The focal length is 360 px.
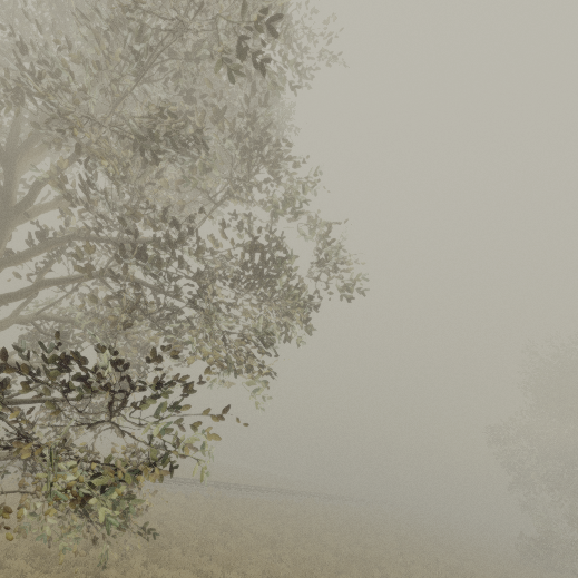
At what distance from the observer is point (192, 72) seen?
659 centimetres

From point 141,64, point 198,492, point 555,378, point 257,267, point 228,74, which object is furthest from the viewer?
point 555,378

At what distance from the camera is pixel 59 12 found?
9205 millimetres

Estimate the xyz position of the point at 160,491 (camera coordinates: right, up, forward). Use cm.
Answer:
(-856, -1339, 2280)

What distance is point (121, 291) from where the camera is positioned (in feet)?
22.0

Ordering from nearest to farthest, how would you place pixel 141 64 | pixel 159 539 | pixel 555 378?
pixel 141 64, pixel 159 539, pixel 555 378

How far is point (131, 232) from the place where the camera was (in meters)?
6.68

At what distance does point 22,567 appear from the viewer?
9133mm

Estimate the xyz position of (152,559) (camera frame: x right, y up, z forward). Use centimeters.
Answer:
(-492, -962, 1220)

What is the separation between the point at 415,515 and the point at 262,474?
2205 centimetres

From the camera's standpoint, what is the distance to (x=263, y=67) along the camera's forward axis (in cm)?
458

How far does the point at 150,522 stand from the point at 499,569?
25837 millimetres

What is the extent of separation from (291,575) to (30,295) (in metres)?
14.5

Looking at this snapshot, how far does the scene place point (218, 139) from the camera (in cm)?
686

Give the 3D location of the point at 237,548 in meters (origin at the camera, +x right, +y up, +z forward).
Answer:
(-2.24, -11.00, 14.80)

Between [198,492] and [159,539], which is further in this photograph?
[198,492]

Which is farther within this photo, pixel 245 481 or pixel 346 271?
pixel 245 481

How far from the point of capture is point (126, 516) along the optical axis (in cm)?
811

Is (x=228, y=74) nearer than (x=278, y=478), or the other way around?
(x=228, y=74)

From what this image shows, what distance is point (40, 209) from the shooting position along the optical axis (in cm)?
847
